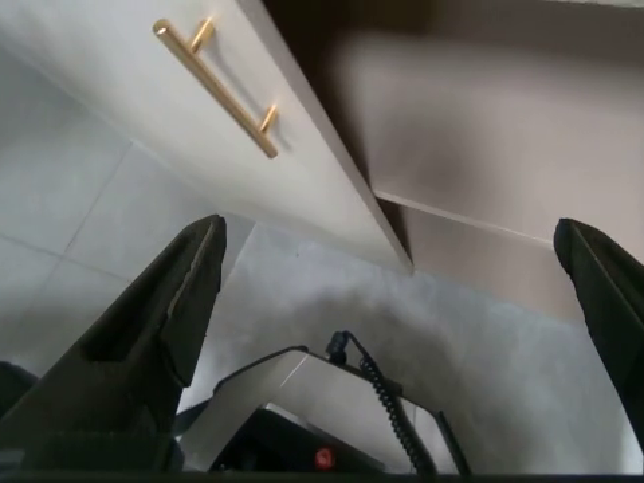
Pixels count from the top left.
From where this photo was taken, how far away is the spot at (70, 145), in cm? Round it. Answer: 64 centimeters
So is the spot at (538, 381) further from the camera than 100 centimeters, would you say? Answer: No
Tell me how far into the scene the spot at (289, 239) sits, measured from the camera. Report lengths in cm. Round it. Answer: 102 centimeters
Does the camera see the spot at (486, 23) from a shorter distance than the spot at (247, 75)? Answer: No
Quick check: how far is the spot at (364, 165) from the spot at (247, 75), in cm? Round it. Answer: 25 centimeters
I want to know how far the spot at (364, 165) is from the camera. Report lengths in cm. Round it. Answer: 56 centimeters
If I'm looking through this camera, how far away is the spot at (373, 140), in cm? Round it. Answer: 56 centimeters
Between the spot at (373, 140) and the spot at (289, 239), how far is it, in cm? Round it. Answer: 50 centimeters
